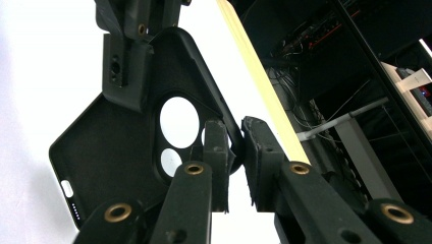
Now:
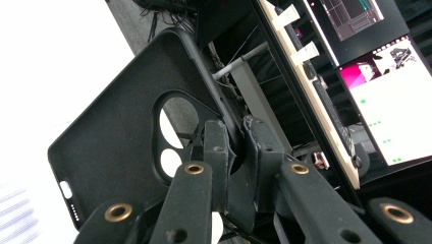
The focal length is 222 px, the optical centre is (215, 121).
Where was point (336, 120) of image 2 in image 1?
out of view
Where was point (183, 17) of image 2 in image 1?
[285, 72]
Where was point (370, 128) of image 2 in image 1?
out of view
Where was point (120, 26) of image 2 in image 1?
hidden
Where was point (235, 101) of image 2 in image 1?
[335, 153]
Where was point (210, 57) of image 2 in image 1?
[309, 108]
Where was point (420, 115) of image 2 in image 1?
out of view
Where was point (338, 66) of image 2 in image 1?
out of view
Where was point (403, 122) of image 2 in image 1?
out of view
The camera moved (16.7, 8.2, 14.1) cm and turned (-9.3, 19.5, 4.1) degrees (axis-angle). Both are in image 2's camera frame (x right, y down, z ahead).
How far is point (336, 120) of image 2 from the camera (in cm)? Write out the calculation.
Match in image 1: out of view, so can't triangulate
Estimated depth ≈ 119.7 cm
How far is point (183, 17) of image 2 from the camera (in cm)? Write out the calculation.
Match in image 1: (285, 72)
Lens distortion: small
With the camera's turn undone = (285, 72) rotated by (9.3, -19.5, -4.1) degrees = (204, 33)
Shift in x = 204 − 183 = 21 px
Pixels from centre = 204 − 215 = -11 px
Depth = (focal length × move right − pixels from centre × move ahead) ÷ shift = (222 × 16.7 − (-11) × 14.1) ÷ 21 = (3707.4 − (-155.1)) ÷ 21 = 3862.5 ÷ 21 = 183.9 cm
